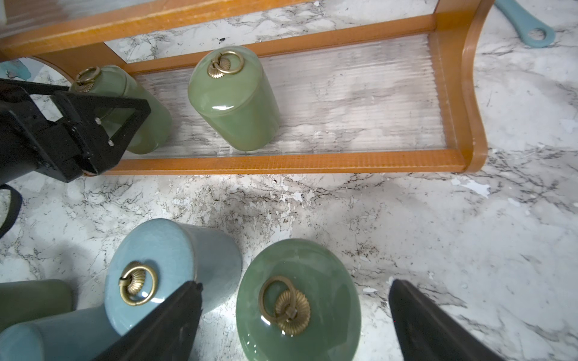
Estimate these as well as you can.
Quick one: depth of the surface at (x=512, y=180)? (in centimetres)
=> 19
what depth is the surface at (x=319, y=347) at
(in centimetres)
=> 11
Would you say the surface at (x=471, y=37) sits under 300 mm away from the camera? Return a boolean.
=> true
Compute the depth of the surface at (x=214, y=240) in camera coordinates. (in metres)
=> 0.19
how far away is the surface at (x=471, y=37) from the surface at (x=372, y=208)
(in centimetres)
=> 17
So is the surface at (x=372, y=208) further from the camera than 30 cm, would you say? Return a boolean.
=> false
